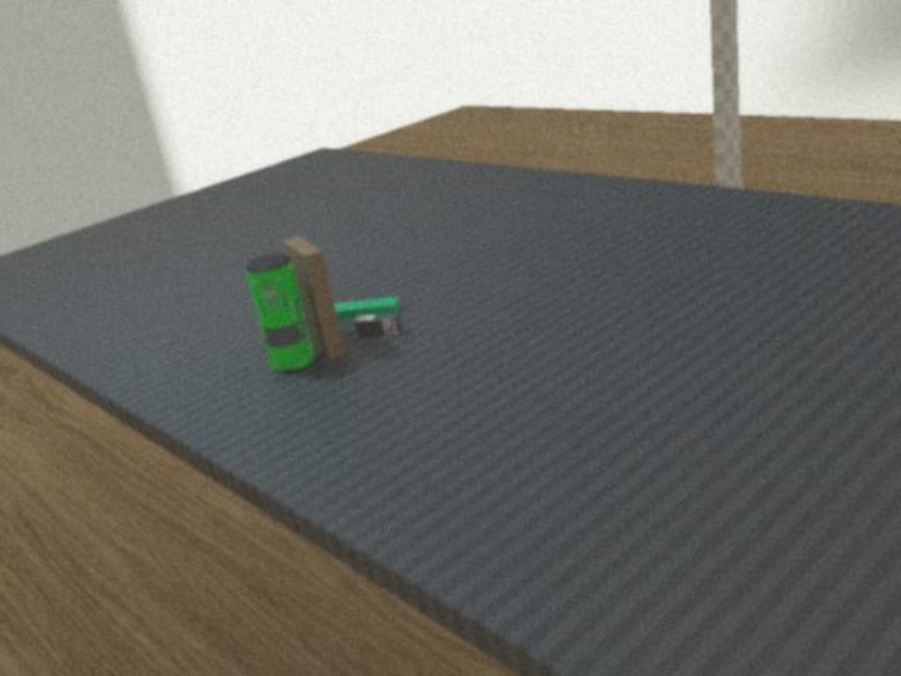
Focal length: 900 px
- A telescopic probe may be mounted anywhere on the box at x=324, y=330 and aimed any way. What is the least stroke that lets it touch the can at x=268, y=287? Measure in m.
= 0.011
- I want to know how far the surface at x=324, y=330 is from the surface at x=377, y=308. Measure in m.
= 0.127
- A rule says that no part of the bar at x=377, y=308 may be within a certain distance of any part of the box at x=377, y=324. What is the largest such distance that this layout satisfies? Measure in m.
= 0.048
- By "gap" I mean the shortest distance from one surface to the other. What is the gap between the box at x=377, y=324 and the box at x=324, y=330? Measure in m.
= 0.030
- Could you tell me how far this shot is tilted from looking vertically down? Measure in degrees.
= 65
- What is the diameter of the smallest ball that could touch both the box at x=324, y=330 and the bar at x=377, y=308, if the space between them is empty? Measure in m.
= 0.038
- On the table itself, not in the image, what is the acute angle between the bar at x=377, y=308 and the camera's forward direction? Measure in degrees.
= 80
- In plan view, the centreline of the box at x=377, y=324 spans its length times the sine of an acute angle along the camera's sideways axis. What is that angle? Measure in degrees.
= 74
